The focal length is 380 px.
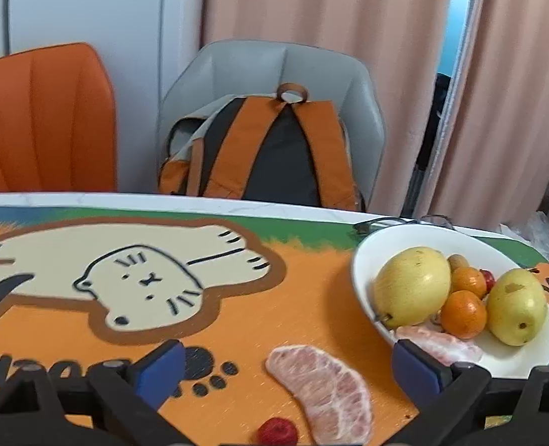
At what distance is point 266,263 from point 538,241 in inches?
70.85

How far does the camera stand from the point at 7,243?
0.345 m

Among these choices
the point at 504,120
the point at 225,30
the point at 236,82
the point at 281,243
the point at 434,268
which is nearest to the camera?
the point at 434,268

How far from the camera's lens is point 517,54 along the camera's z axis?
124.2cm

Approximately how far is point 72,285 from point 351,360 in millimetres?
255

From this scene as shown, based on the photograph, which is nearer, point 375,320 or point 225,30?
point 375,320

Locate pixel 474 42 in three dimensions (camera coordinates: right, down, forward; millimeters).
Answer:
(788, -751, 1228)

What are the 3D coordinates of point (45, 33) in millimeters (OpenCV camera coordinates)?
(-629, -535, 791)

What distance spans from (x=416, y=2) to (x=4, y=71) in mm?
1413

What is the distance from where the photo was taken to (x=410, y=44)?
1.299 metres

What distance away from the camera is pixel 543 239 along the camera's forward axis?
5.042ft

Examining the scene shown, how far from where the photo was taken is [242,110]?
0.701 metres

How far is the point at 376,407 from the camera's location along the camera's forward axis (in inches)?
9.29

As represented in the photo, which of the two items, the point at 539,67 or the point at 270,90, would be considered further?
the point at 539,67

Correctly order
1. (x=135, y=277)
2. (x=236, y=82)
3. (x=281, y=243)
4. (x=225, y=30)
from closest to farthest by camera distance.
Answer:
1. (x=135, y=277)
2. (x=281, y=243)
3. (x=236, y=82)
4. (x=225, y=30)

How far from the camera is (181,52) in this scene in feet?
3.024

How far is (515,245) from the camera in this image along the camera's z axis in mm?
451

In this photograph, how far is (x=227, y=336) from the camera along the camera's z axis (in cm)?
28.2

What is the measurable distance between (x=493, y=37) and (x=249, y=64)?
112.9cm

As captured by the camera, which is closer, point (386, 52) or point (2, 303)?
point (2, 303)

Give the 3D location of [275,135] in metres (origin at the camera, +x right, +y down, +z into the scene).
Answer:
(0.001, -0.162, 0.680)

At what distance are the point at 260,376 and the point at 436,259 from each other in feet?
0.550

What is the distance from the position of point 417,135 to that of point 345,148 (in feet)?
3.105
